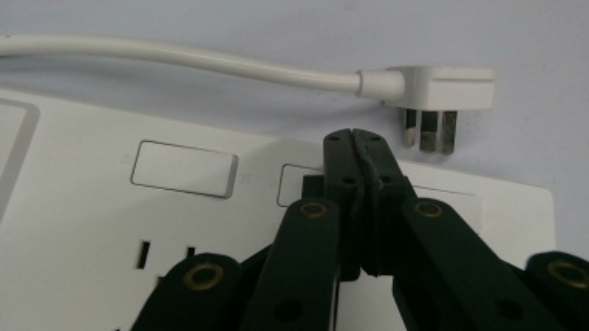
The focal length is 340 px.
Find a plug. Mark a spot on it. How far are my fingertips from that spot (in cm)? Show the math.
Where the fingertips would meet: pixel (357, 162), depth ≈ 11.2 cm
Plug: pixel (447, 90), depth ≈ 12.1 cm
Forward = object depth − fingertip depth = 12.1 − 11.2 = 0.9 cm
Right of the fingertips ≈ 3.3 cm
Down from the fingertips ≈ -2.6 cm
Distance = √(forward² + right² + down²) = √(0.9² + 3.3² + (-2.6)²) = 4.3 cm
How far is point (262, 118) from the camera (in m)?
0.138
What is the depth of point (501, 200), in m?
0.125
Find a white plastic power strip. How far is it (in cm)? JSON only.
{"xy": [121, 180], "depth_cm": 9.9}
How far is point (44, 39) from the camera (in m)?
0.113
